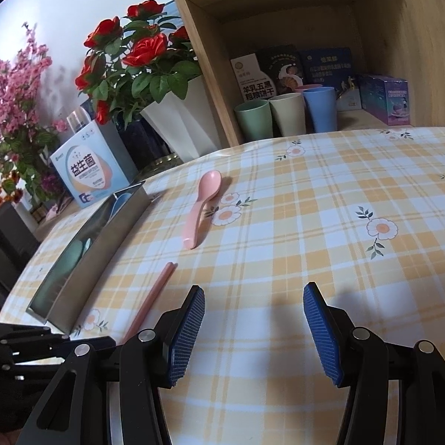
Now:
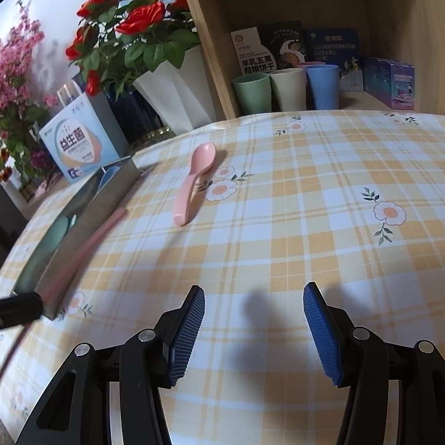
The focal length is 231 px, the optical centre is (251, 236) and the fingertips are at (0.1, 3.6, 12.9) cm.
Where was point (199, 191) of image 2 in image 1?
[206, 217]
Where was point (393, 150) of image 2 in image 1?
[388, 167]
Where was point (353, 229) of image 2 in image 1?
[347, 246]
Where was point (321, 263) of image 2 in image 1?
[318, 278]
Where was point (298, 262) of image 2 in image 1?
[297, 279]
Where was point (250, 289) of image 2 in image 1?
[254, 303]
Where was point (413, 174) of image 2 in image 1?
[407, 189]
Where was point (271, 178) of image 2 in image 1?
[272, 202]
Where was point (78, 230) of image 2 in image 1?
[92, 253]
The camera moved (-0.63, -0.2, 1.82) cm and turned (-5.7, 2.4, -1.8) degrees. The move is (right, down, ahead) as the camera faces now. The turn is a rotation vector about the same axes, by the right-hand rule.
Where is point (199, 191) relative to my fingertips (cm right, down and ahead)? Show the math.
Same point in image 1: (206, 217)
Lens distortion: small
With the camera's turn undone = (206, 217) rotated by (5.7, -2.4, 1.8) degrees = (196, 192)
Parallax in x = 196 - 199 = -3 px, too small to triangulate
Depth ≈ 26.1 cm
Right of the camera ≈ -6.1 cm
Down from the camera ≈ -5.2 cm
Offset = (right, down, depth) - fingertips = (-6.1, -5.2, 26.1) - (0.1, 3.6, 12.9) = (-6.2, -8.8, 13.2) cm
Would closing now pinch that exact spot? no
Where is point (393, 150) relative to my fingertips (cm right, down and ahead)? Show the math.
Same point in image 1: (388, 167)
Lens distortion: too large to triangulate
Depth ≈ 23.7 cm
Right of the camera ≈ 18.1 cm
Down from the camera ≈ -10.9 cm
Offset = (right, down, depth) - fingertips = (18.1, -10.9, 23.7) - (0.1, 3.6, 12.9) = (18.0, -14.5, 10.8) cm
Would closing now pinch that exact spot? no
